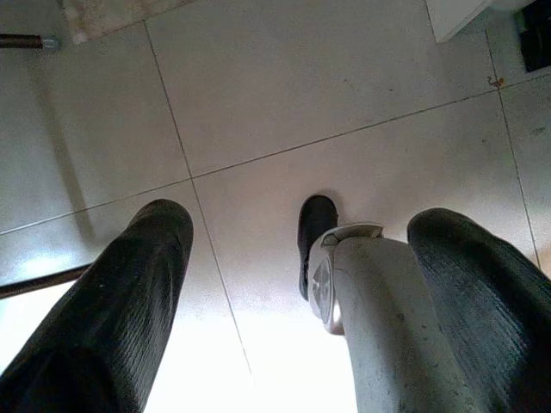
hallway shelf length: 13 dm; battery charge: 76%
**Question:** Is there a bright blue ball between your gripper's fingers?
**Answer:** No, there is no bright blue ball between the fingers.

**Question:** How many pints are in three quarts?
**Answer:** Six pints

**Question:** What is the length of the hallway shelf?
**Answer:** 13 dm

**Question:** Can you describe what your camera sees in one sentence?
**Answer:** Two dark, ribbed gripper fingers reach over a pale tiled floor, with a grey rounded cylindrical object and a small black rounded object between them.

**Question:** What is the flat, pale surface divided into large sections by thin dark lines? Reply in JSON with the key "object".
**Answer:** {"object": "tiled floor"}

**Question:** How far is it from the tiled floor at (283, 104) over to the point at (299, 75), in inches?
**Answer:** Around 2.2 inches

